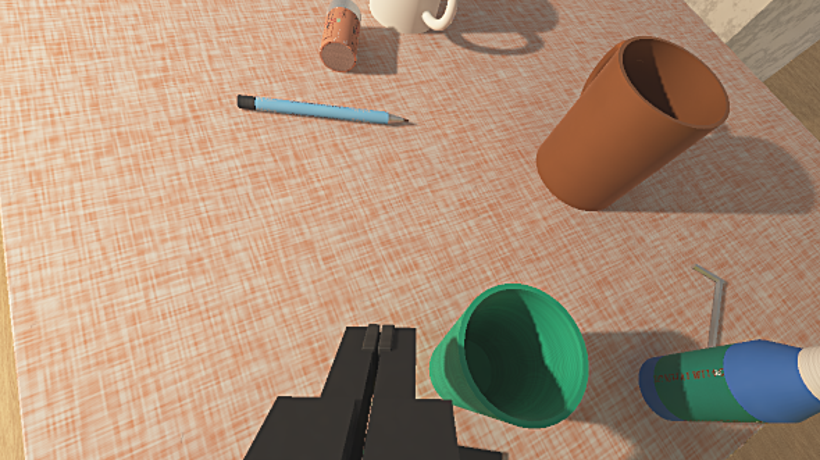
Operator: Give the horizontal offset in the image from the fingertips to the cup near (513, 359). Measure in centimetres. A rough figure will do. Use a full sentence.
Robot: Lining my fingers up with the cup near (513, 359) takes a sideways move of 8 centimetres to the right.
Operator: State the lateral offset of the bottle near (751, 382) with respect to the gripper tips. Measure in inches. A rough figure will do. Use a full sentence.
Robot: In the left-right direction, the bottle near (751, 382) is displaced from the claw by 8 inches to the right.
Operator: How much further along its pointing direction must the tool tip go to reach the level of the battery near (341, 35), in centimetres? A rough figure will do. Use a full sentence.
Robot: In the gripper's forward direction, the gap from the tips to the battery near (341, 35) measures 21 centimetres.
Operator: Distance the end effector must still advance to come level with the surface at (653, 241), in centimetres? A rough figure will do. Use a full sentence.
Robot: Along the gripper's pointing direction, the surface at (653, 241) lies ahead of the fingertips by 19 centimetres.
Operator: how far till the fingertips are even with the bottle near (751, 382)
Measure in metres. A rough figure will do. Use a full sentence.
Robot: In the pointing direction, the distance still to close between the jaws and the bottle near (751, 382) is 0.04 metres.
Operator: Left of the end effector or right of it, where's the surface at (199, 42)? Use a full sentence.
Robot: Compared with the jaws, the surface at (199, 42) is off to the left.
